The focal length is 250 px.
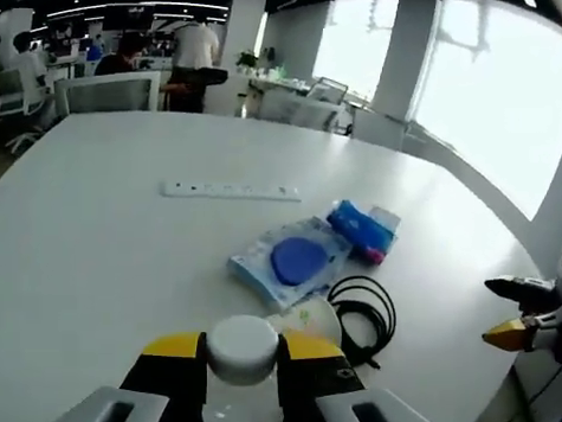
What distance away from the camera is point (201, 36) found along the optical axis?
2.364 metres

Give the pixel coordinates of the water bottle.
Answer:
[240,389]

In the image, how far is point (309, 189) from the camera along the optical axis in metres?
0.572

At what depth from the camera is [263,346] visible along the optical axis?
9.0 cm

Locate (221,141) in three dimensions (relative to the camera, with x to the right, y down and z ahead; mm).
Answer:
(-166, -199, 687)

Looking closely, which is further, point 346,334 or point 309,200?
point 309,200

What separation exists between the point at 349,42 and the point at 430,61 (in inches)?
65.02

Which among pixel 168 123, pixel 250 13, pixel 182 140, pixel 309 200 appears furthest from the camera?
pixel 250 13

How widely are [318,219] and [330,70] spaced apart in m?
4.241

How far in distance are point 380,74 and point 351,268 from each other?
3288mm

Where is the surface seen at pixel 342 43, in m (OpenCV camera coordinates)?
(1.106, -2.777, 3.435)

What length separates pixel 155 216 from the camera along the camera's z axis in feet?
1.257

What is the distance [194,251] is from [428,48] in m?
3.140

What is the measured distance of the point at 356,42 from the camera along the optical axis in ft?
10.335

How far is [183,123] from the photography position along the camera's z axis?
0.760 metres

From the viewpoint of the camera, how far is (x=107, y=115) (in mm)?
736

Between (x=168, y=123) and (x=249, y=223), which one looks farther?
(x=168, y=123)

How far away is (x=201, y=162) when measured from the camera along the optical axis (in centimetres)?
55.9
